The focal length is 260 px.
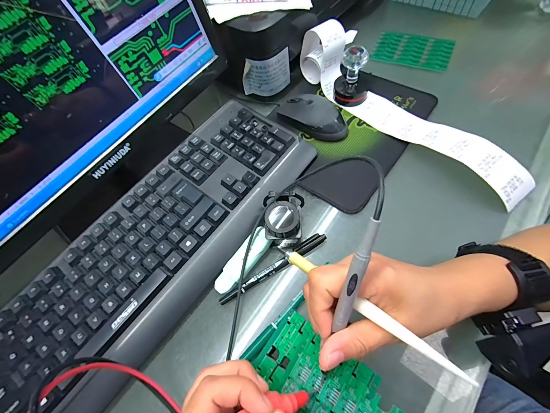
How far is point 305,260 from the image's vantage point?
7.83 inches

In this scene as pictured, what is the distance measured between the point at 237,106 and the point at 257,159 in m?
0.106

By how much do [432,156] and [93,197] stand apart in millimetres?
470

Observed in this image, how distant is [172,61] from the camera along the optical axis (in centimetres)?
32.9

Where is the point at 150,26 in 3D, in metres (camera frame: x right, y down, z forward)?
(-0.142, -0.206, 0.295)

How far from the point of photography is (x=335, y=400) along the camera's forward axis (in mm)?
198

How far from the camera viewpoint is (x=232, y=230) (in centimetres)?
31.4

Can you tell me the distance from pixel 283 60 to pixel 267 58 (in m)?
0.035

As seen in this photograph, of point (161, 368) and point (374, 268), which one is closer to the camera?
point (374, 268)

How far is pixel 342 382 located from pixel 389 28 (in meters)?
0.688

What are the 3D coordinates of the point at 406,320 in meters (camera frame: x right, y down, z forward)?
(0.089, 0.077, 0.174)

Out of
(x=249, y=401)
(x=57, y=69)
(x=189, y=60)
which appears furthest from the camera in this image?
(x=189, y=60)

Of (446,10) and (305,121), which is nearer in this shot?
(305,121)

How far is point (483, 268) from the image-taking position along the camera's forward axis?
208 mm

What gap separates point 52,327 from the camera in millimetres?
267

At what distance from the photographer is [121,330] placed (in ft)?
0.862

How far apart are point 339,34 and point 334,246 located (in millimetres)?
324

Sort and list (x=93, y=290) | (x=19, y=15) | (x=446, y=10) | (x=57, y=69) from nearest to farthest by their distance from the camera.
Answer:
(x=19, y=15) < (x=57, y=69) < (x=93, y=290) < (x=446, y=10)

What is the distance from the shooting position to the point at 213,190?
332 mm

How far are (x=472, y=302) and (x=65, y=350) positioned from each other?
0.369 meters

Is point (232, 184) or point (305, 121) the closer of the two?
point (232, 184)

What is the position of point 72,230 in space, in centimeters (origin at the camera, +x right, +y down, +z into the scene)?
(-28.1, 3.3, 35.8)

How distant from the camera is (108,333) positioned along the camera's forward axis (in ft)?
0.854
